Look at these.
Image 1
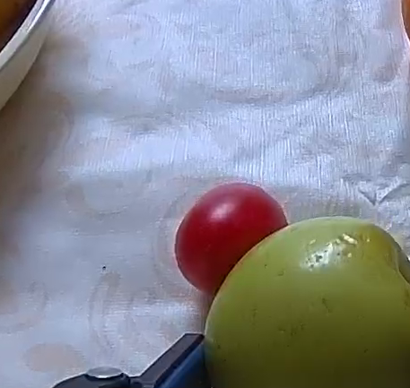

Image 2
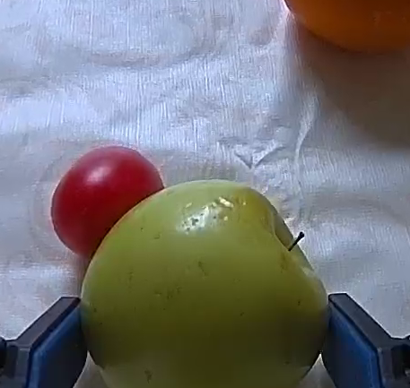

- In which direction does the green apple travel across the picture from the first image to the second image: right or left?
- left
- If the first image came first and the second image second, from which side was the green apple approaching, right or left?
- right
